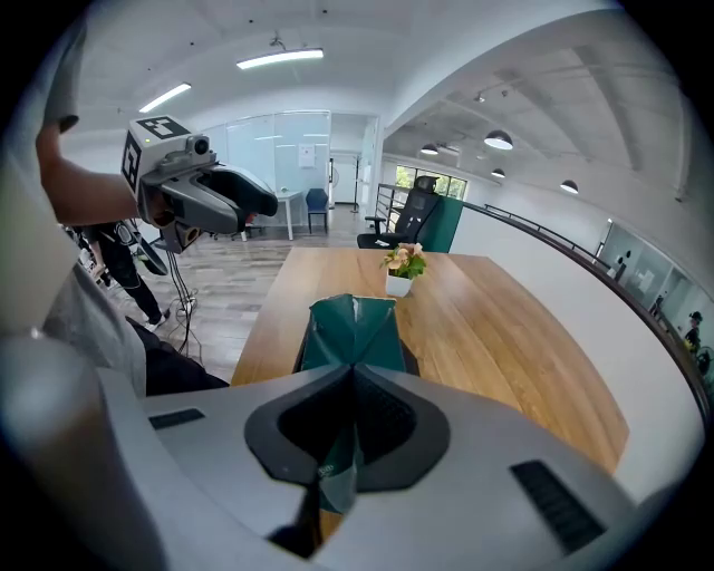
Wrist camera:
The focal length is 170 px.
Which is nearer in depth, point (411, 177) or point (321, 126)?
point (321, 126)
Which is nearer in depth, point (316, 146) or point (465, 182)?
point (316, 146)
how far away is point (266, 153) from the camera in this shot
Measure in meters. Digits only.
2.78
How far does point (251, 155) lie from the point of view of this shot? Measure in meters. Digits only.
2.74
What distance separates point (302, 226) from the camera? Measure in meters. Digits only.
3.59
What's the as-the-crow-flies distance from point (411, 177) to point (266, 153)? Measure in meters. Digits only.
4.24
